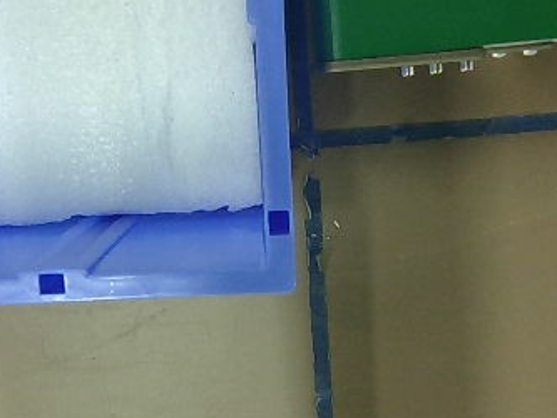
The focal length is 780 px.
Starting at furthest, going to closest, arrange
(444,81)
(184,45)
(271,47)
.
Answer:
(444,81) → (184,45) → (271,47)

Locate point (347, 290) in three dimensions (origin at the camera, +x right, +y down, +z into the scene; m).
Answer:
(0.041, 0.048, 0.466)

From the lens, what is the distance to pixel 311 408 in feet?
1.564

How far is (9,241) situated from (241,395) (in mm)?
170

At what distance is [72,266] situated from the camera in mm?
327

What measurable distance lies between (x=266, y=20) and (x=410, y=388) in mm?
262

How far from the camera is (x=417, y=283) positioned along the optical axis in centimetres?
46.6

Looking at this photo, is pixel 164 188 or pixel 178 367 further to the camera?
pixel 178 367

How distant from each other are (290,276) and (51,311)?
203 mm

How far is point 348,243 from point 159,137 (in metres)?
0.130

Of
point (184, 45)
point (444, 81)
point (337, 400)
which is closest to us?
point (184, 45)

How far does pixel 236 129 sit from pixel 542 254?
0.649 ft

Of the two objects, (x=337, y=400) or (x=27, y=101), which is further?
(x=337, y=400)

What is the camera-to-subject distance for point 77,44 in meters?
0.404

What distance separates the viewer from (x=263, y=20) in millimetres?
310

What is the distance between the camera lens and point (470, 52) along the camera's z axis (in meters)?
0.372

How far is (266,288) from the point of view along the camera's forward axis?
32.3cm

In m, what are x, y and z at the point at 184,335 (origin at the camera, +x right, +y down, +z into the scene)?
(-0.057, 0.076, 0.468)

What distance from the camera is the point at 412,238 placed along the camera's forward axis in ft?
1.514

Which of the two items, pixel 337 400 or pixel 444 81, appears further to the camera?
pixel 337 400

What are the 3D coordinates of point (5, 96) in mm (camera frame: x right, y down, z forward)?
(-145, -60, 406)

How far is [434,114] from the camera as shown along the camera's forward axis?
0.450 meters
